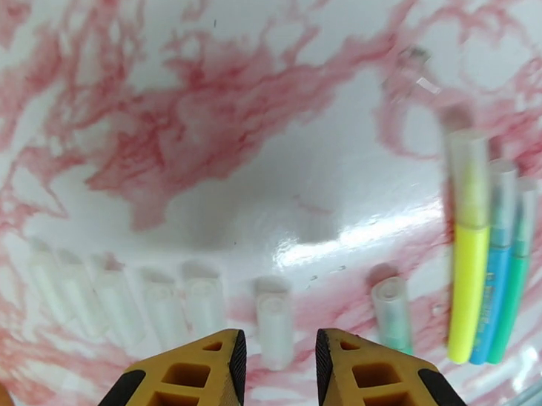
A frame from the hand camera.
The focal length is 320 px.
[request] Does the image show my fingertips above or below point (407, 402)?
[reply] Above
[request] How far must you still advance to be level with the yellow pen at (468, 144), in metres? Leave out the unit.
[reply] 0.036
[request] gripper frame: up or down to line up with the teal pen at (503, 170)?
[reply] up
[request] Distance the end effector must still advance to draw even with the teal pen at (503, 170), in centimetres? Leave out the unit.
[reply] 3.4
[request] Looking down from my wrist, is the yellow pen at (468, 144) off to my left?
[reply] Nope
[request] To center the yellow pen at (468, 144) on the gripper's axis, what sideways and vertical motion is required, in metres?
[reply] 0.066 right / 0.053 up
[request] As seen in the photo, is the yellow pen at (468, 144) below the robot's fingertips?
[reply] Nope
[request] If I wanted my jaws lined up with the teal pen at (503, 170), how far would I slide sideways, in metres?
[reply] 0.086 right
